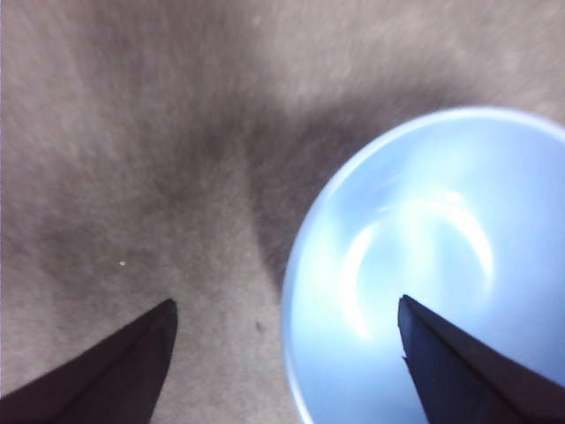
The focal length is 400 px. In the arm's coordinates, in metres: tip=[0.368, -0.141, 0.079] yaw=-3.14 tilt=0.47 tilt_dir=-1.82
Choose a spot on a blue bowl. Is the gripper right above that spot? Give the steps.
Blue bowl: at (444, 215)
Spot straight below the gripper: (292, 308)
Offset right in the picture ≈ 0.073 m
Offset up in the picture ≈ 0.033 m
Picture right, in the arm's axes = (cos(yaw), sin(yaw)) = (cos(-3.14), sin(-3.14)) = (-1.000, -0.002)
Picture up, in the arm's axes = (-sin(yaw), cos(yaw)) = (0.002, -1.000)
Move = offset right × picture right + offset up × picture up = 0.073 × (-1.000, -0.002) + 0.033 × (0.002, -1.000) = (-0.073, -0.033) m
New position = tip + move = (0.368, -0.141) + (-0.073, -0.033) = (0.295, -0.174) m
Length of the move = √((-0.073)² + (-0.033)²) = 0.080 m
Lined up (within 0.02 m)? 0.080 ≥ 0.02, so no
